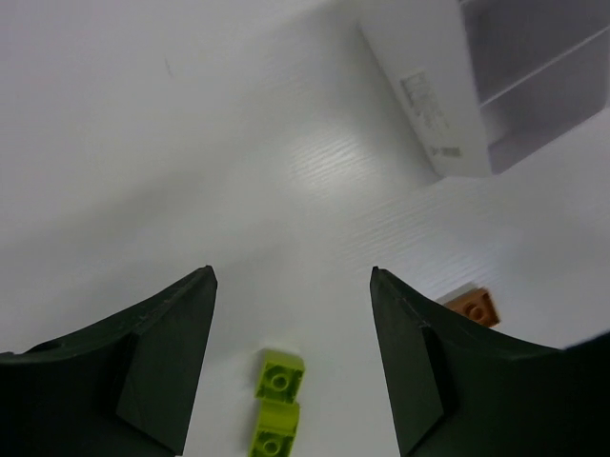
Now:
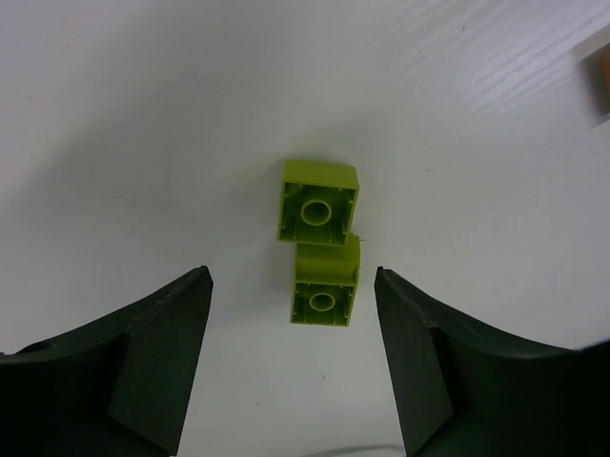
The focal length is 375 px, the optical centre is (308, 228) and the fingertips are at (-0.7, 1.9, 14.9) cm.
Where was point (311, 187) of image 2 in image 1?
[280, 367]
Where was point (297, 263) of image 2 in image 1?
[261, 415]
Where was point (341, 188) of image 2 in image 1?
[296, 369]
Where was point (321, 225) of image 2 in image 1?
[280, 391]
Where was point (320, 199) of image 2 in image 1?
[283, 374]
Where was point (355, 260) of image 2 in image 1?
[296, 418]
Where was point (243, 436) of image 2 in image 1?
out of view
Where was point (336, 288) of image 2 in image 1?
[282, 437]
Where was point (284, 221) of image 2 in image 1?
[260, 386]
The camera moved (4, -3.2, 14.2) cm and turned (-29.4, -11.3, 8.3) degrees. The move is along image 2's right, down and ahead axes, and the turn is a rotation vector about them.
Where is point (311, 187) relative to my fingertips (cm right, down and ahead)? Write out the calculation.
Same point in image 1: (280, 367)
Lens distortion: small
Corrected for the turn = (280, 367) rotated by (29.4, 11.3, -8.3) degrees = (361, 166)
Shift in x = 361 - 311 = 50 px
Pixels from centre = 361 - 308 = 53 px
Depth = (focal length * move right - pixels from centre * move ahead) / shift = (375 * 4 - 53 * 14.2) / 50 = (1500 - 752.6) / 50 = 747.4 / 50 = 14.9 cm
Right of the camera = (x - centre x) * depth / focal length = (311 - 308) * 14.9 / 375 = 0.1 cm
Down from the camera = (y - centre y) * depth / focal length = (187 - 228) * 14.9 / 375 = -1.6 cm
Offset = (right, down, depth) - fingertips = (0.1, -1.6, 14.9) - (-0.7, 1.9, 14.9) = (0.8, -3.5, 0.0) cm
Between the fingers? no
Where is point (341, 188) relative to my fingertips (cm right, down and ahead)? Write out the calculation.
Same point in image 1: (296, 369)
Lens distortion: small
Corrected for the turn = (296, 369) rotated by (29.4, 11.3, -8.3) degrees = (377, 165)
Shift in x = 377 - 341 = 36 px
Pixels from centre = 377 - 308 = 69 px
Depth = (focal length * move right - pixels from centre * move ahead) / shift = (375 * 4 - 69 * 14.2) / 36 = (1500 - 979.8) / 36 = 520.2 / 36 = 14.5 cm
Right of the camera = (x - centre x) * depth / focal length = (341 - 308) * 14.5 / 375 = 1.3 cm
Down from the camera = (y - centre y) * depth / focal length = (188 - 228) * 14.5 / 375 = -1.5 cm
Offset = (right, down, depth) - fingertips = (1.3, -1.5, 14.5) - (-0.7, 1.9, 14.9) = (2.0, -3.4, -0.4) cm
Between the fingers? no
